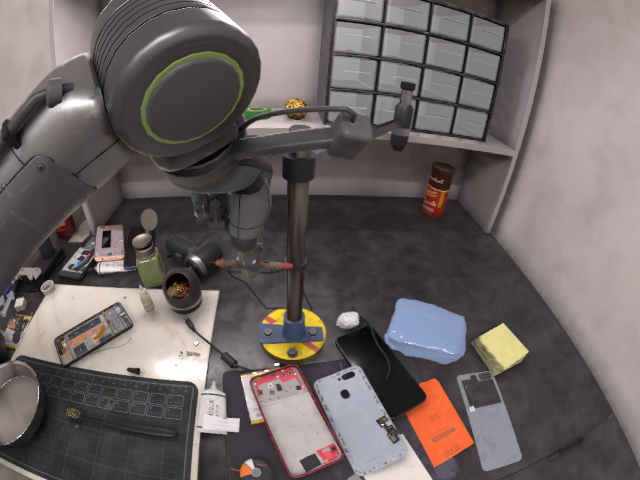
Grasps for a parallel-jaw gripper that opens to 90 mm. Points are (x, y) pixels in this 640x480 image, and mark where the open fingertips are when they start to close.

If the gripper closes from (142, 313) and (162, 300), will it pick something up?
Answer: No

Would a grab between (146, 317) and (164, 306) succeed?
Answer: No

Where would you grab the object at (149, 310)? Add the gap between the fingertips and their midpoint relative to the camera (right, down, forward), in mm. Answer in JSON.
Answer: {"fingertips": [[134, 305], [158, 293]], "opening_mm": 48, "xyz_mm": [-293, 101, 458]}

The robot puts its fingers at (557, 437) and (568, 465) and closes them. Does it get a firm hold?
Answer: Yes

